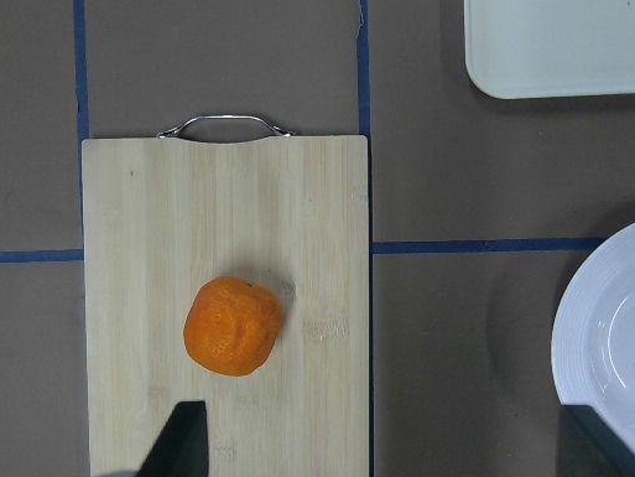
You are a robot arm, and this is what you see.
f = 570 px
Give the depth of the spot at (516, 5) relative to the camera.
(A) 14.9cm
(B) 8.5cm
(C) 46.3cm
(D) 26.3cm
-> C
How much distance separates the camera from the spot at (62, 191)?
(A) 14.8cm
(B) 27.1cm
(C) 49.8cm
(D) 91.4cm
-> C
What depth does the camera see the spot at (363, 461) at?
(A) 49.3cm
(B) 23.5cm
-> A
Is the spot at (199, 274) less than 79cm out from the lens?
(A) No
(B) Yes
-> B
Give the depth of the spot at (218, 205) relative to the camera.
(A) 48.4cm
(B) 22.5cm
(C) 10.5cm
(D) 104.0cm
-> A
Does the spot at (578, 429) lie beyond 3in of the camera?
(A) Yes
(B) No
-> A
